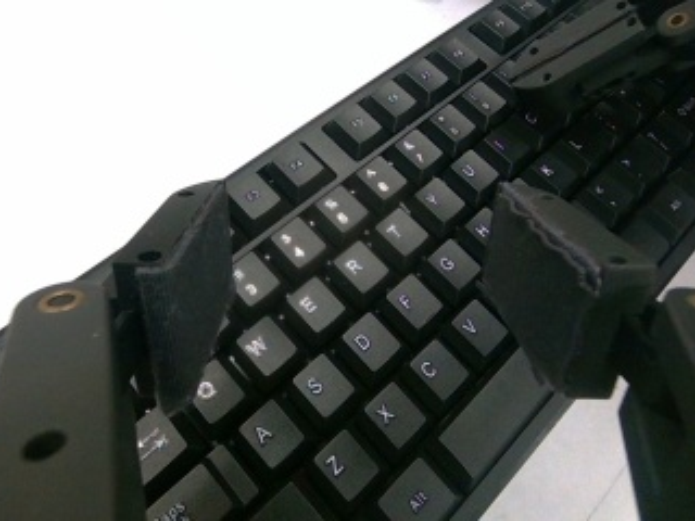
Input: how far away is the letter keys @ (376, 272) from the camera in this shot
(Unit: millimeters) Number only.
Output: 147
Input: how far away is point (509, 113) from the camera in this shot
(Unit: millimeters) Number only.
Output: 186
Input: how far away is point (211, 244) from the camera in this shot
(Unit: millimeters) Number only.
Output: 97
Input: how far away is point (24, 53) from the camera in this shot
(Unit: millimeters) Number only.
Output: 193
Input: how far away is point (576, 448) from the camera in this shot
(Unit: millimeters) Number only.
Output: 153
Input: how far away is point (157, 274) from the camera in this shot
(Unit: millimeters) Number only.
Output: 74
